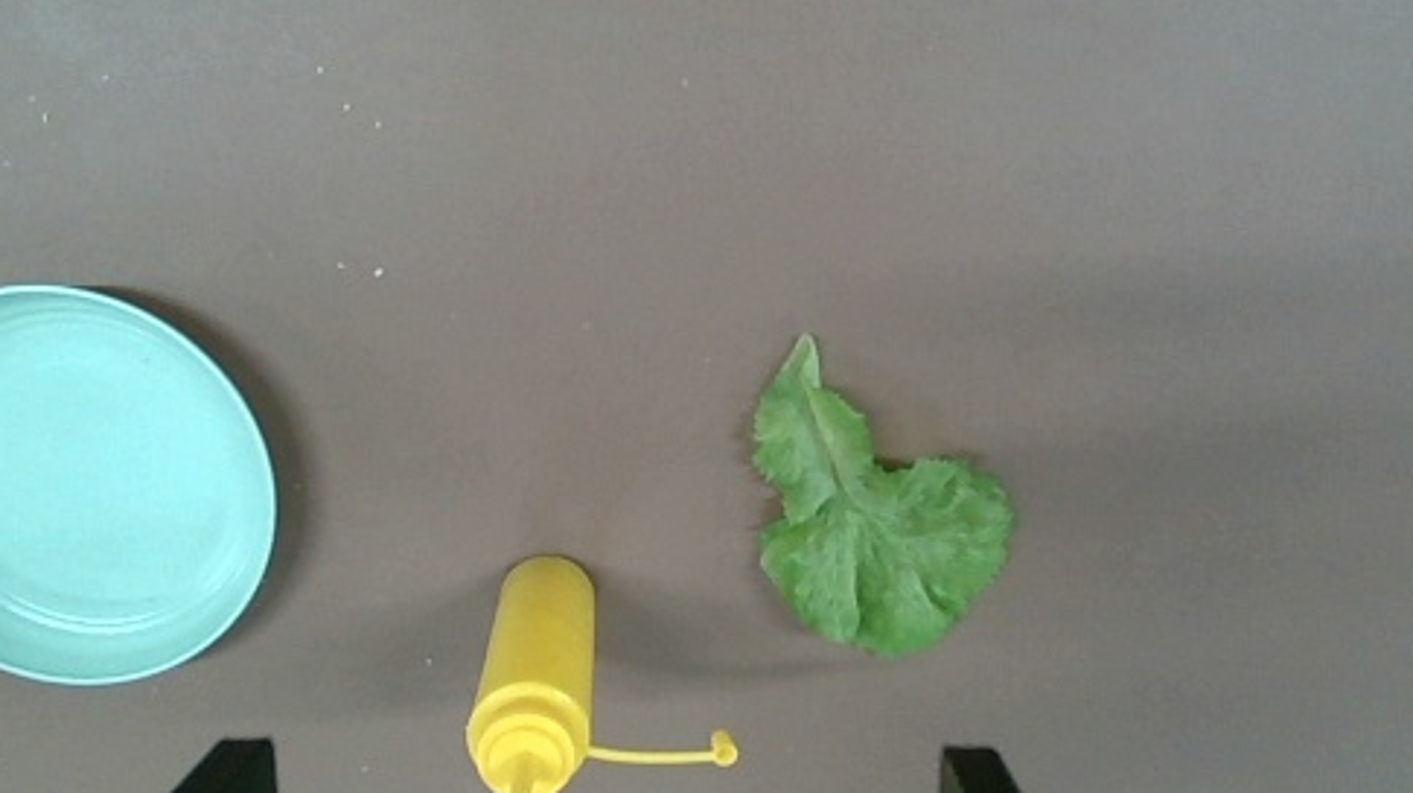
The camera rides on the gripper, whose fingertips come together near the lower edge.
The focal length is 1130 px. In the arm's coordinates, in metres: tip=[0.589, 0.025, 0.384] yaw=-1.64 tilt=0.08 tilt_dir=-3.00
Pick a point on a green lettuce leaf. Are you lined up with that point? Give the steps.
Green lettuce leaf: pixel (878, 552)
Where the gripper would land: (649, 326)
Gap right in the image ≈ 0.112 m
Gap up in the image ≈ -0.115 m
Image right, in the arm's axes = (cos(yaw), sin(yaw)) = (cos(-1.64), sin(-1.64)) = (-0.069, -0.998)
Image up, in the arm's axes = (-sin(yaw), cos(yaw)) = (0.998, -0.069)
Move = gap right × image right + gap up × image up = 0.112 × (-0.069, -0.998) + (-0.115) × (0.998, -0.069) = (-0.122, -0.104) m
New position = tip + move = (0.589, 0.025) + (-0.122, -0.104) = (0.467, -0.079) m
Length of the move = √((-0.122)² + (-0.104)²) = 0.160 m
Lined up (within 0.02 m)? 0.160 ≥ 0.02, so no
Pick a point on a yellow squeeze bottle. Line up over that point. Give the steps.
Yellow squeeze bottle: pixel (528, 727)
Where the gripper would land: (649, 326)
Gap right in the image ≈ -0.047 m
Gap up in the image ≈ -0.132 m
Image right, in the arm's axes = (cos(yaw), sin(yaw)) = (cos(-1.64), sin(-1.64)) = (-0.069, -0.998)
Image up, in the arm's axes = (-sin(yaw), cos(yaw)) = (0.998, -0.069)
Move = gap right × image right + gap up × image up = -0.047 × (-0.069, -0.998) + (-0.132) × (0.998, -0.069) = (-0.128, 0.056) m
New position = tip + move = (0.589, 0.025) + (-0.128, 0.056) = (0.461, 0.081) m
Length of the move = √((-0.128)² + 0.056²) = 0.140 m
Lined up before the move (within 0.02 m)? 0.140 ≥ 0.02, so no
